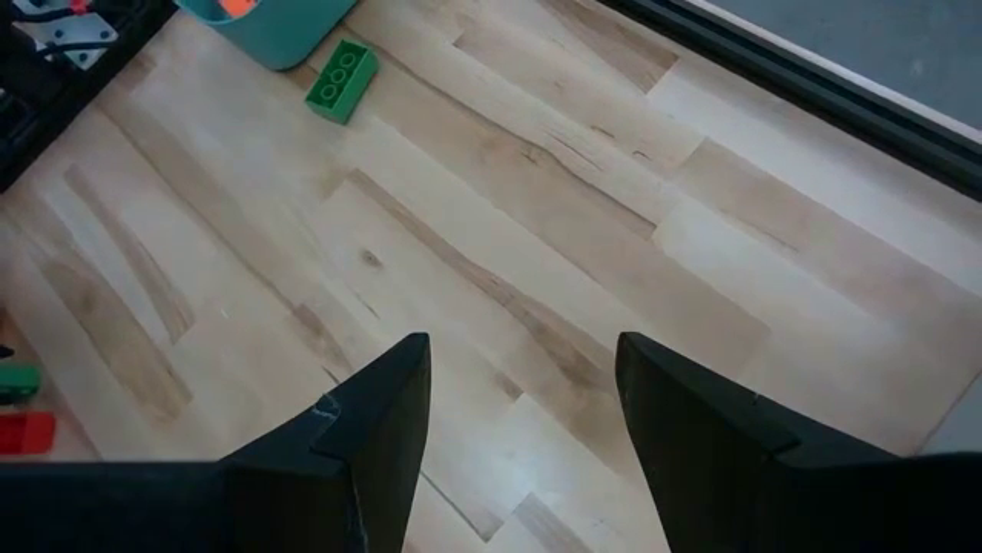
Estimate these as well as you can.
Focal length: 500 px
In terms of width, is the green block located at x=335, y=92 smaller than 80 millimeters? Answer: yes
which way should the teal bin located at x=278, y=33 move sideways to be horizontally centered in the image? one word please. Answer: right
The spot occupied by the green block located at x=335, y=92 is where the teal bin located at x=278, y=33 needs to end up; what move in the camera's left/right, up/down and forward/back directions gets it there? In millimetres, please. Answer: right: 48 millimeters, down: 50 millimeters and back: 1 millimeter
